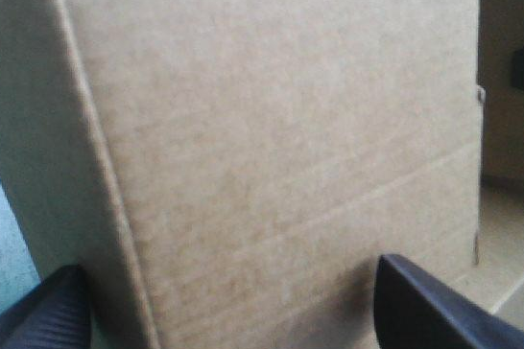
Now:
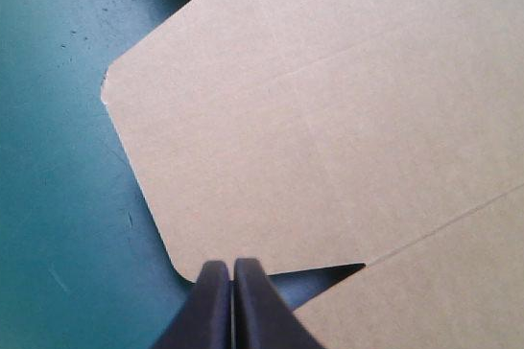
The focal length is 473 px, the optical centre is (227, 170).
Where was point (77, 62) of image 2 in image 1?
out of view
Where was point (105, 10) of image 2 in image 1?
out of view
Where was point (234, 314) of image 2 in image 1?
on the gripper
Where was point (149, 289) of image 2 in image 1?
out of view
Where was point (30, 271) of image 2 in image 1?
out of view
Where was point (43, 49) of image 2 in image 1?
out of view
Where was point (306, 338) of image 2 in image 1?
on the gripper
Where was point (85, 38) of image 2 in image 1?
out of view
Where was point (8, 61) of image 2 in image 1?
out of view
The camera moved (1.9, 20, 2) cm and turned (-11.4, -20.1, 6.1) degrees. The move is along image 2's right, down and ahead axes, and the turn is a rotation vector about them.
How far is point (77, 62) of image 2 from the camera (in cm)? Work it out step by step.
Match in image 1: out of view, so can't triangulate
Depth by eye ~ 34.1 cm
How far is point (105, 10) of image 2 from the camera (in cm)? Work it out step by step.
Match in image 1: out of view, so can't triangulate
Depth by eye ~ 35.6 cm
